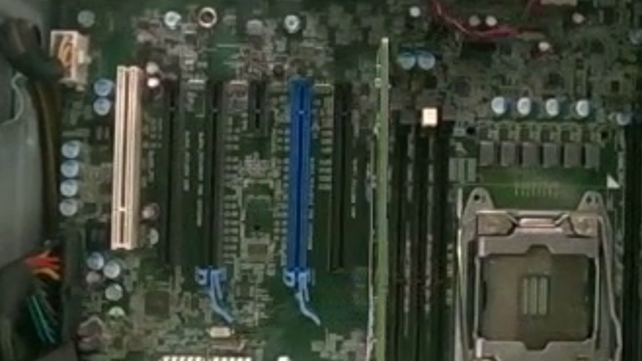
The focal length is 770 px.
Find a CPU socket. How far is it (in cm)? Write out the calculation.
Pixel: (533, 268)
Edge pixels: (461, 294), (611, 294)
Span in the image = 611 − 461 = 150 px
True span ≈ 7.4 cm
Depth = focal length × true span / span in the image = 770 × 7.4 / 150 = 38.0 cm
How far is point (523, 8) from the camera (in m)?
0.38
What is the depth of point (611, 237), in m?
0.38
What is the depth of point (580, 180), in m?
0.38
